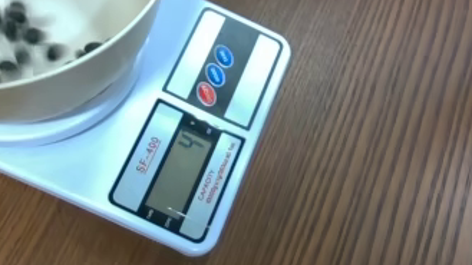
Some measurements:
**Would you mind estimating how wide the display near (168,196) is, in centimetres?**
Looks like 2.0 centimetres.

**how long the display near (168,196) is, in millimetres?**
around 49 millimetres

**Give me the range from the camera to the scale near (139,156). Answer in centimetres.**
The depth is 25.6 centimetres.

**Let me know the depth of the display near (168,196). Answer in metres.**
It's about 0.252 metres away.

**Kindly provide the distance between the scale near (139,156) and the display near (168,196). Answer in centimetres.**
Around 2.7 centimetres.

